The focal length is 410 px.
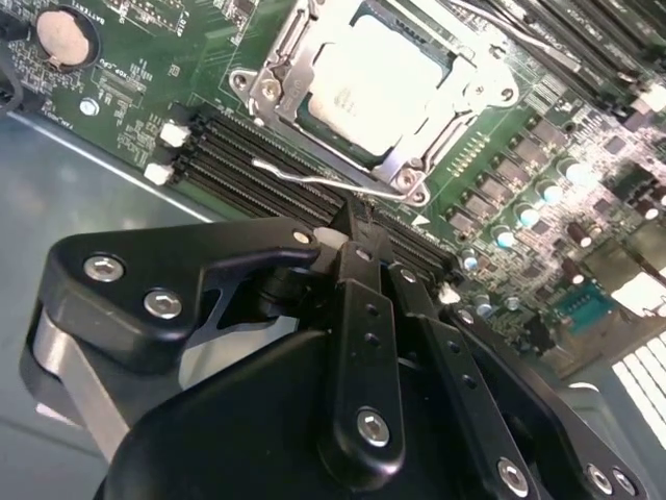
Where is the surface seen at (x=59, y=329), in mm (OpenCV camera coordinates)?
(-45, 14, 68)

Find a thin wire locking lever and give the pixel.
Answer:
(304, 179)

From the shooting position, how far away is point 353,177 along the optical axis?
0.623 ft

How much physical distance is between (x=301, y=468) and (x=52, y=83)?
0.19 m

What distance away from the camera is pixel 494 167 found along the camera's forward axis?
17.9cm

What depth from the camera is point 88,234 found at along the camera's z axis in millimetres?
76

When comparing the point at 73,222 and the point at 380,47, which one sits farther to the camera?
the point at 73,222

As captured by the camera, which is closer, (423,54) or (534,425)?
(534,425)

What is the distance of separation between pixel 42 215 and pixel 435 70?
0.19 m

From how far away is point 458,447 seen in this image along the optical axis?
70 millimetres

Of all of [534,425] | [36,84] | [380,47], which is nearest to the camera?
[534,425]

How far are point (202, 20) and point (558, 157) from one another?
158mm

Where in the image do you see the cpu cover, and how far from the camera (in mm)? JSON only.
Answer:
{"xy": [279, 84], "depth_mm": 165}

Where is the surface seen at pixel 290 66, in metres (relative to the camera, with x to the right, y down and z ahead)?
(-0.016, -0.071, 0.161)

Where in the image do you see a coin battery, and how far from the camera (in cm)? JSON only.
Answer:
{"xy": [66, 35], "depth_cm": 15.9}

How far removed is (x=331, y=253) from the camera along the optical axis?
12.2cm

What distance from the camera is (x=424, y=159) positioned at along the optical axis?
18.1 cm

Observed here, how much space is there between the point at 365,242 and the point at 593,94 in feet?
0.37

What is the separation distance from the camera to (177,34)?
0.533 feet

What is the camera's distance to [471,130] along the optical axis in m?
0.17
